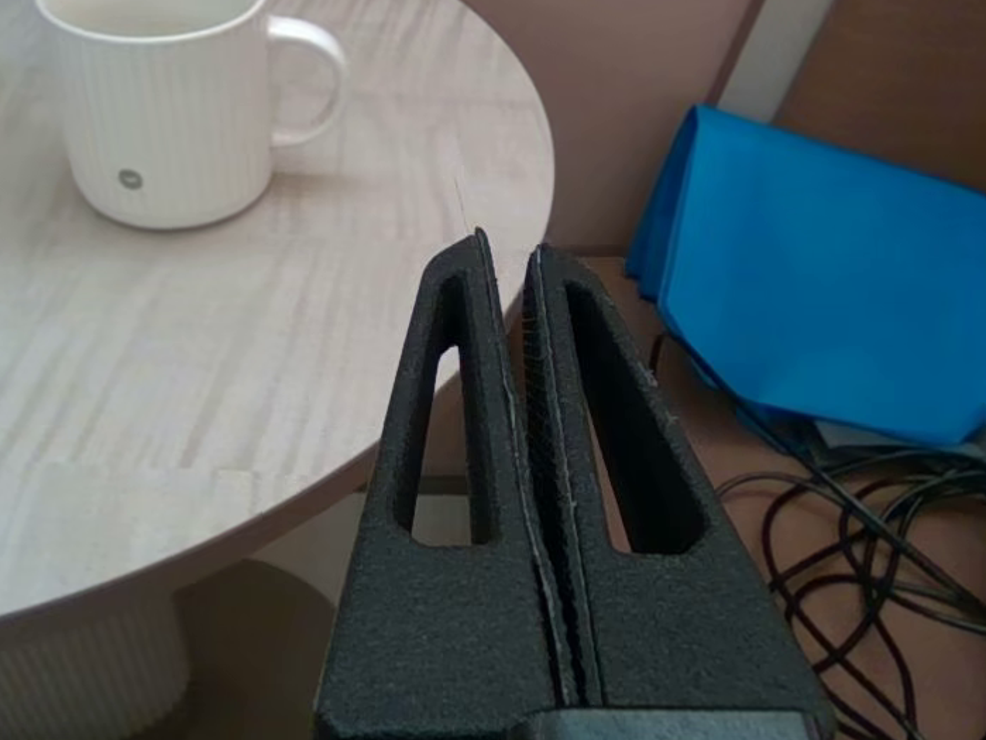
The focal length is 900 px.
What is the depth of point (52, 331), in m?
0.36
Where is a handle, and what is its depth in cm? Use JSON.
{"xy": [289, 30], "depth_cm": 39.2}
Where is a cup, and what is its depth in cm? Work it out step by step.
Pixel: (189, 72)
Edge pixels: (64, 104), (339, 46)
Apparent span = sqrt((339 - 64)^2 + (104 - 46)^2) = 281 px
Physical span ≈ 11.9 cm
Depth = focal length * physical span / apparent span = 900 * 11.9 / 281 = 38.1 cm
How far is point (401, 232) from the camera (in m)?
0.42
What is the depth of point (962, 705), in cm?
60.1
